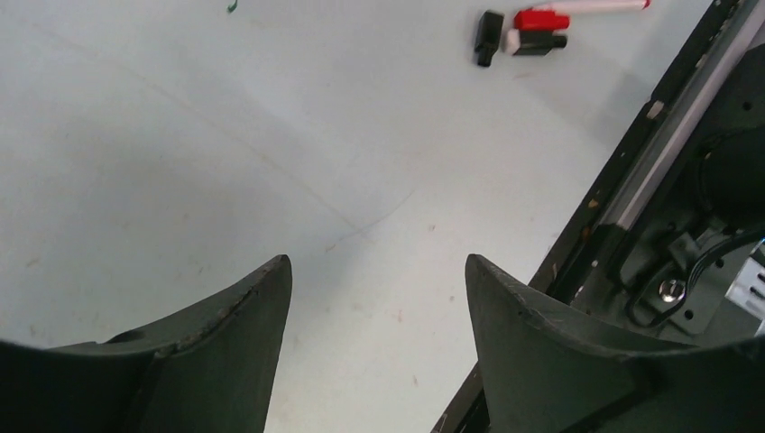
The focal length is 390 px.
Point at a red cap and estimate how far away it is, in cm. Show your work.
Pixel: (532, 20)
Endpoints: (514, 19), (569, 19)
Span in the image = 569 - 514 = 55 px
Actual span ≈ 3.6 cm
Distance = focal length * actual span / span in the image = 390 * 3.6 / 55 = 25.5 cm
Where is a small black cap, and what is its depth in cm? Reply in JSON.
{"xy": [490, 27], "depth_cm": 24.2}
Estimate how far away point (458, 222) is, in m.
0.242
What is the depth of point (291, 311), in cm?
22.7
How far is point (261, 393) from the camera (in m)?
0.110
